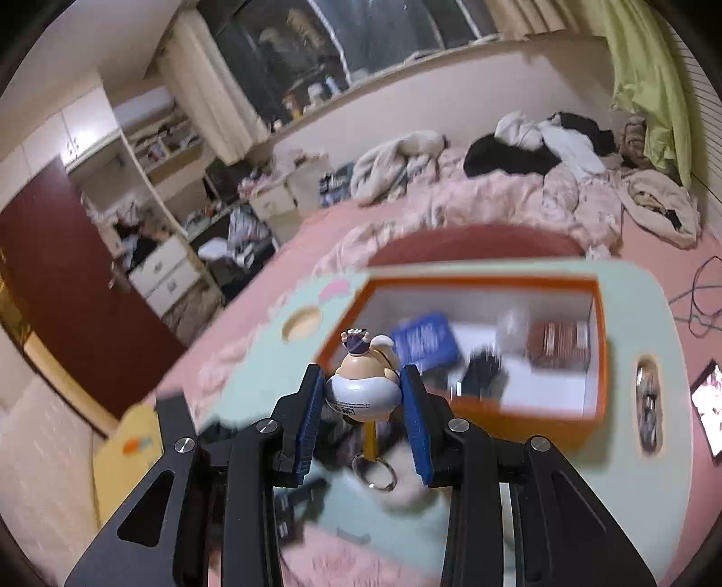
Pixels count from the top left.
camera-to-spot at 344,145 distance - 148.5 cm
brown packet (x, y) - 559,343
straight-line distance the spot at 264,406 to the spot at 242,303 - 78.7 cm
pixel of the blue packet - 424,338
the small round toy figure keychain at pixel 363,384 depth - 10.1 cm
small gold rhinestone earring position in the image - no small gold rhinestone earring visible
